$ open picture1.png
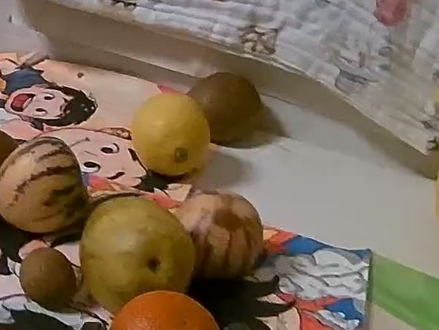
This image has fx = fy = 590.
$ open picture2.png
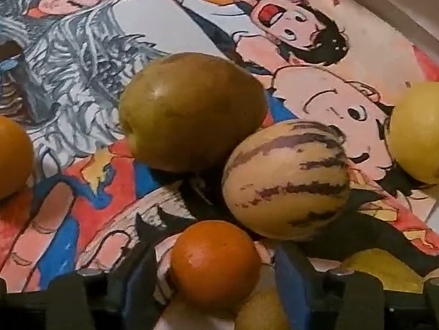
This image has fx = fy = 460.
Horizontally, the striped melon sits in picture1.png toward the left.
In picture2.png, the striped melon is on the right.
